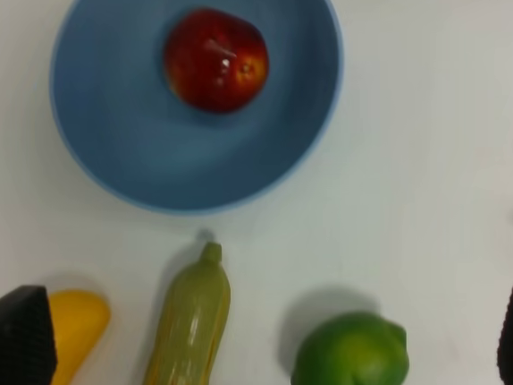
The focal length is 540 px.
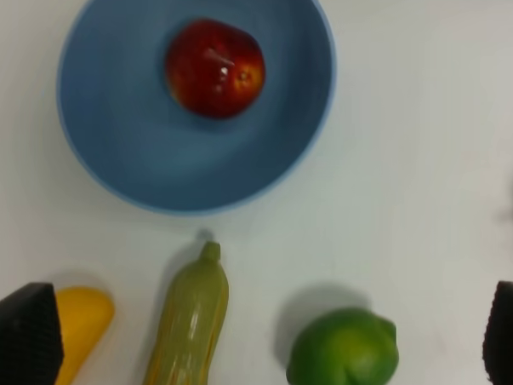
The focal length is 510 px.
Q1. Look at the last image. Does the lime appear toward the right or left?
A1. Right.

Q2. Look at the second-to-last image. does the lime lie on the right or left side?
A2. Right.

